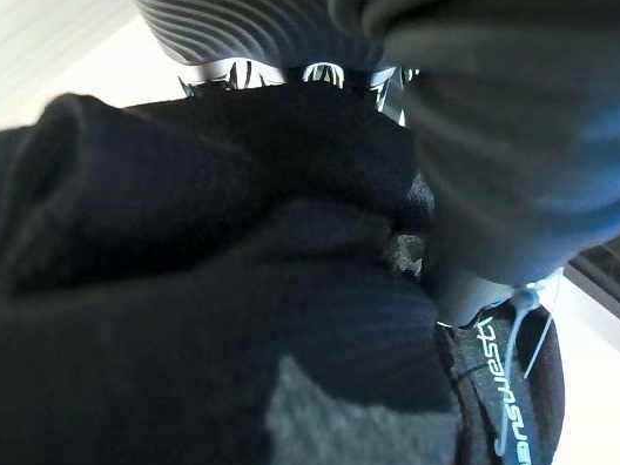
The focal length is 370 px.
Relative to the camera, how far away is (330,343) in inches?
3.03

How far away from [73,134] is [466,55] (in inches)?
2.93

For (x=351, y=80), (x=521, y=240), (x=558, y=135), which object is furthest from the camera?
(x=351, y=80)

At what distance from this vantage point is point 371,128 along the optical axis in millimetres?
102

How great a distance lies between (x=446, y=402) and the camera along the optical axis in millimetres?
84

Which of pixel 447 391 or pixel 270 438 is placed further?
pixel 447 391

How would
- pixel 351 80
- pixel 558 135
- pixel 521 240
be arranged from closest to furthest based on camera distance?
pixel 558 135 < pixel 521 240 < pixel 351 80

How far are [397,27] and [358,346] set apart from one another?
0.063 m

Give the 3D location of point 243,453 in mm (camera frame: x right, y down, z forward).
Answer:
(-11, 38, 61)

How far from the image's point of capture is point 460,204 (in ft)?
0.246

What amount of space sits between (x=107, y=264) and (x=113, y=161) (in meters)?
0.021

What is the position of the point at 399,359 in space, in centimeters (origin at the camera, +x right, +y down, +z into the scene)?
(2.1, 3.0, 8.5)

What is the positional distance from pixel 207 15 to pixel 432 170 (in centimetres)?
6.4

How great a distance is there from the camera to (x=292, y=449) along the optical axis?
0.065m

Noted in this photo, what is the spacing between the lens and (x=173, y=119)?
9.6 cm

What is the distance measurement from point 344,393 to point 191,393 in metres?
0.031

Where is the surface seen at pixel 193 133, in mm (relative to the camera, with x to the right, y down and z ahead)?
(-29, -24, 93)

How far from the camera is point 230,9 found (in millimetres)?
88

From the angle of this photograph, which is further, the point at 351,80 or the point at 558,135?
the point at 351,80

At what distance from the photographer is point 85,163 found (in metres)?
0.074

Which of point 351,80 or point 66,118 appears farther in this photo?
point 351,80

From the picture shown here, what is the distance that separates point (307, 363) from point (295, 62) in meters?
0.076

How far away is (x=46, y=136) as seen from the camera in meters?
0.076
